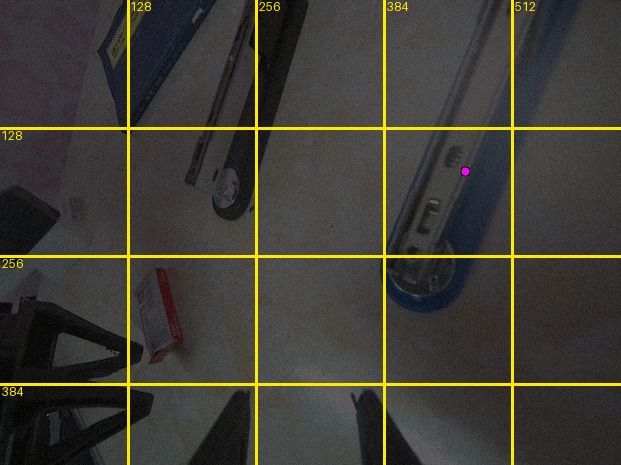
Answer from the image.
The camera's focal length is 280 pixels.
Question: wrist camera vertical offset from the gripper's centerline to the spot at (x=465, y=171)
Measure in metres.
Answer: Estimate: 0.065 metres up.

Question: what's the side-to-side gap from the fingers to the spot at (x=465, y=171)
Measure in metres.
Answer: Should be 0.063 metres to the right.

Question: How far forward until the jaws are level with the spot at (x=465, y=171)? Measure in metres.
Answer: 0.042 metres more.

